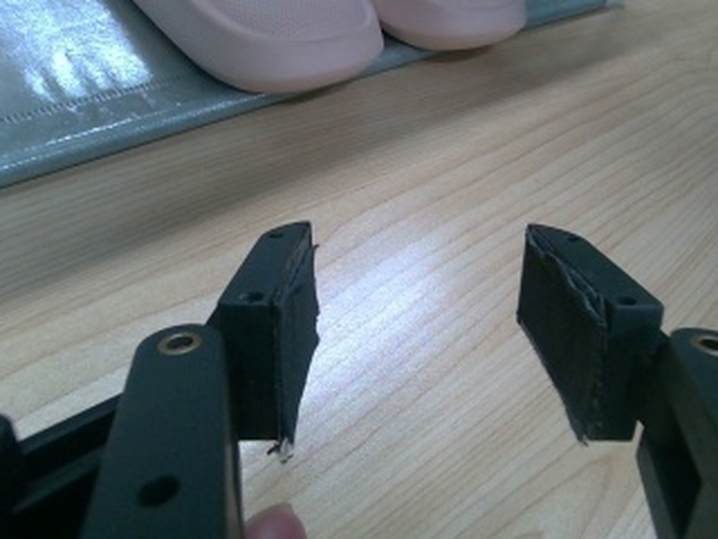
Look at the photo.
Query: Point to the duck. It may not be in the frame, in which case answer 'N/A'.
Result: N/A
Query: Find out if the pink slippers at pixel x=295, y=39 is farther than 9 centimeters from the camera
Write 1 for yes and 0 for no. It may not be in the frame, in which case answer 'N/A'.
Result: 1
